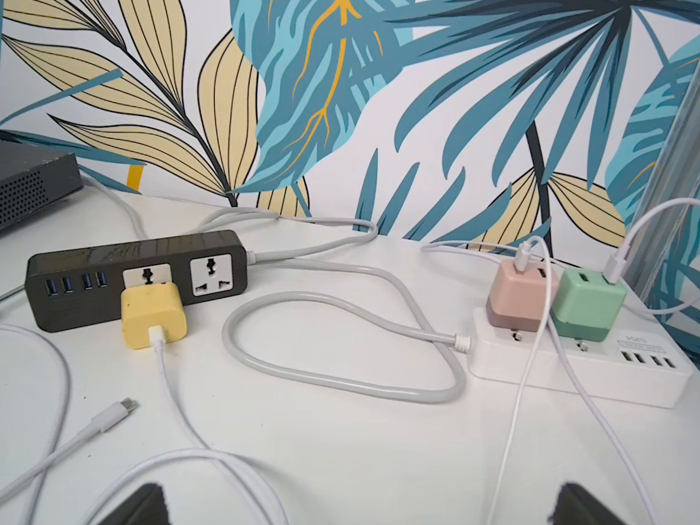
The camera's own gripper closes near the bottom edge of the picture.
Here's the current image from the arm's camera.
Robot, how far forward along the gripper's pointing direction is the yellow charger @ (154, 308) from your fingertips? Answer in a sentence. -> The along-axis distance from the fingertips to the yellow charger @ (154, 308) works out to 19.4 cm.
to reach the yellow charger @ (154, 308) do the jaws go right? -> no
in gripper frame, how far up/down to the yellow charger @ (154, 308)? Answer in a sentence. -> The up/down offset of the yellow charger @ (154, 308) from the tool axis, in the end effector's frame, is 6.6 cm down.
